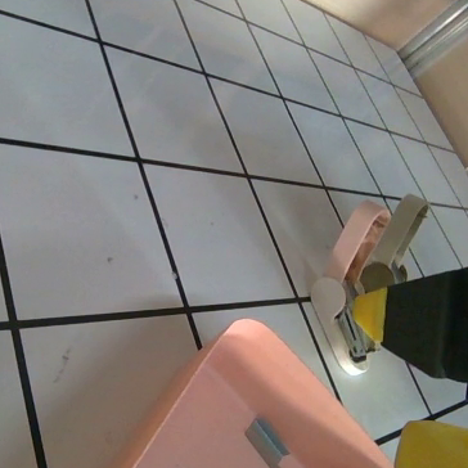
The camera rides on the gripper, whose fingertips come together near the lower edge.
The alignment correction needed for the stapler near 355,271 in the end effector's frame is 5.0 inches to the right and 3.4 inches down.
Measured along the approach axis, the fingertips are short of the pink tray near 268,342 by 5.2 inches.
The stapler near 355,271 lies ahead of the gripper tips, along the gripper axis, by 9.3 inches.
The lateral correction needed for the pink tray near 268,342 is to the right.
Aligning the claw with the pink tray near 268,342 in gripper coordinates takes 1.9 inches to the right and 2.8 inches down.
